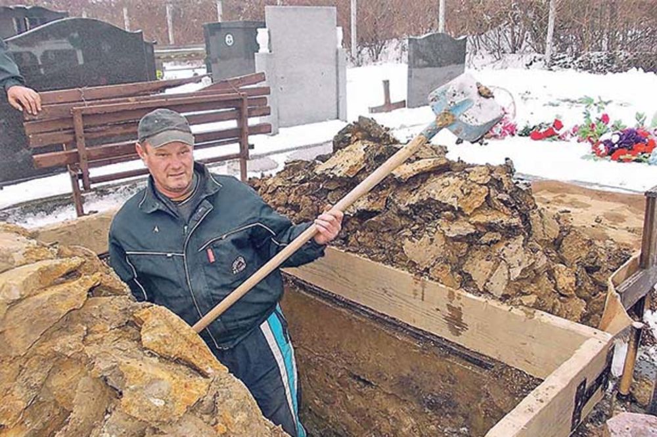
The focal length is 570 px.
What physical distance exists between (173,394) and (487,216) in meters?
1.70

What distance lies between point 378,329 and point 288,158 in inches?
196

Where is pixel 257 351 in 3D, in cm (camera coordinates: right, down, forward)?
(-30, 56, 241)

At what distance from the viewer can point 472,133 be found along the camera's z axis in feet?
8.26

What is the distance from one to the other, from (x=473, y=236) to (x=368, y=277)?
1.77ft

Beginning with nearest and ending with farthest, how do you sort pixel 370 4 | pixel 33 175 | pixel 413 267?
pixel 413 267 < pixel 33 175 < pixel 370 4

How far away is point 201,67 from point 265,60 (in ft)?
28.9

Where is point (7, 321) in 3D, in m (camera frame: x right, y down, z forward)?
(-0.86, 0.28, 1.54)

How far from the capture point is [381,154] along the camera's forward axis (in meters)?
3.17

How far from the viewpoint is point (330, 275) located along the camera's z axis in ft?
9.76

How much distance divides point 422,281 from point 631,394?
130 centimetres

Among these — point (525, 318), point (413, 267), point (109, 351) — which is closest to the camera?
point (109, 351)

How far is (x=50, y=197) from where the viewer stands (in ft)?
20.3

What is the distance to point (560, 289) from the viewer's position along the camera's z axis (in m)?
2.46

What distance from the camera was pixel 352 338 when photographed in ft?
9.89

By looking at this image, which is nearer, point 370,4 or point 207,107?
point 207,107

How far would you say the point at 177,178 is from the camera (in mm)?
2201

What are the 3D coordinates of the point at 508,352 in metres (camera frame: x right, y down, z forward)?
(0.73, 0.54, 2.30)

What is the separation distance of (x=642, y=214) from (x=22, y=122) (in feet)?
20.3

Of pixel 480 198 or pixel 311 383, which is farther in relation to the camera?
pixel 311 383

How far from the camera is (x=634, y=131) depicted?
7.17 m

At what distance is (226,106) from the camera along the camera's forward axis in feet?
18.9

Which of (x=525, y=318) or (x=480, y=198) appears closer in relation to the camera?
(x=525, y=318)
